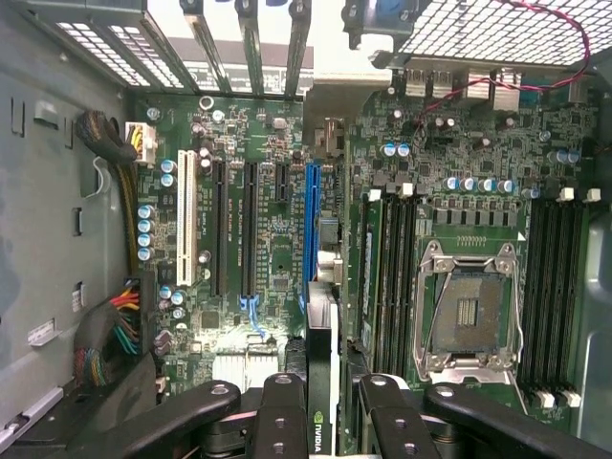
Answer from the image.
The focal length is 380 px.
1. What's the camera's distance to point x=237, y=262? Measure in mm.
255 millimetres.
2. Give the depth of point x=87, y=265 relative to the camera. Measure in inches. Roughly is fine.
8 inches.
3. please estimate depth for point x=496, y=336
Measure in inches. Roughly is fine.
11 inches.
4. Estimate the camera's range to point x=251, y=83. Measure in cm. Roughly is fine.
22 centimetres.
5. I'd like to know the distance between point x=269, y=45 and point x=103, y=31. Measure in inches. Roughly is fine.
3 inches.
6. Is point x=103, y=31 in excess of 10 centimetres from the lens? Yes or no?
Yes.
